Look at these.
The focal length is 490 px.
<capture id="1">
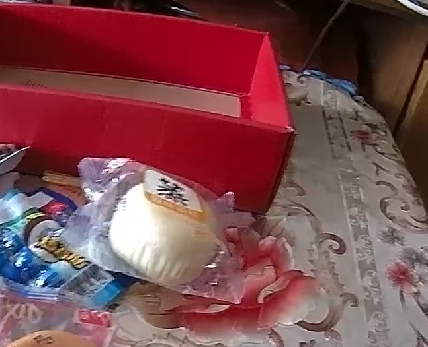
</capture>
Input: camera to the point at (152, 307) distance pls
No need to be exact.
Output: 0.26 m
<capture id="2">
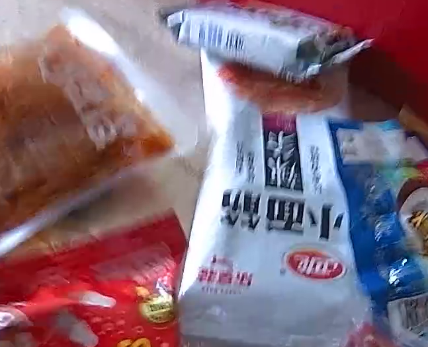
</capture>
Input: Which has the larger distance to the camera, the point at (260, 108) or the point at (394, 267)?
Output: the point at (260, 108)
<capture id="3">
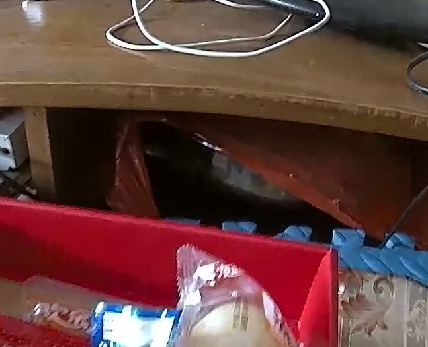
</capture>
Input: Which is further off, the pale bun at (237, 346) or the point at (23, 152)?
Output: the point at (23, 152)
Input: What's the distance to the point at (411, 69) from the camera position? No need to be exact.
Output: 0.34 m
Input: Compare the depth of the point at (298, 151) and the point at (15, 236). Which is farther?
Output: the point at (298, 151)
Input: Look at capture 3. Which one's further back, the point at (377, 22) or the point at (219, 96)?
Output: the point at (377, 22)
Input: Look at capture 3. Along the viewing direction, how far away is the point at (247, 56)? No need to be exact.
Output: 0.34 m
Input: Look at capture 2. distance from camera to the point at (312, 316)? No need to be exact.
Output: 0.16 m
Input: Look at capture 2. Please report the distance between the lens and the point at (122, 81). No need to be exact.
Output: 0.19 m
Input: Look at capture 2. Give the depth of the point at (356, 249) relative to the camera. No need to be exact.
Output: 0.17 m
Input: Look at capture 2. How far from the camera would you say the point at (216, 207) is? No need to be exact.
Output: 0.17 m
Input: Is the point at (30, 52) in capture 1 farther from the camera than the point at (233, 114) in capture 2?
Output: yes
